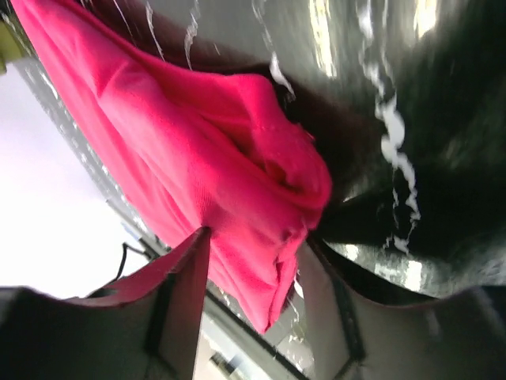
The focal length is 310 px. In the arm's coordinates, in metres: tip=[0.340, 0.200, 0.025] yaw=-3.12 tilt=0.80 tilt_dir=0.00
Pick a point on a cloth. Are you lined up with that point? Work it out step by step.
Cloth: at (201, 148)
Where the gripper would land, going straight down: (252, 233)
Gap right in the picture: about -0.016 m
Gap up in the picture: about 0.050 m
Picture right, in the arm's axes = (cos(yaw), sin(yaw)) = (cos(-3.12), sin(-3.12)) = (-1.000, -0.022)
Picture up, in the arm's axes = (-sin(yaw), cos(yaw)) = (0.022, -1.000)
Move = gap right * picture right + gap up * picture up = -0.016 * (-1.000, -0.022) + 0.050 * (0.022, -1.000) = (0.017, -0.050) m
Target = tip + move = (0.340, 0.200) + (0.017, -0.050) = (0.357, 0.150) m
Length of the move = sqrt(0.017^2 + (-0.050)^2) = 0.053 m
Lined up (within 0.02 m)? 0.053 >= 0.02, so no
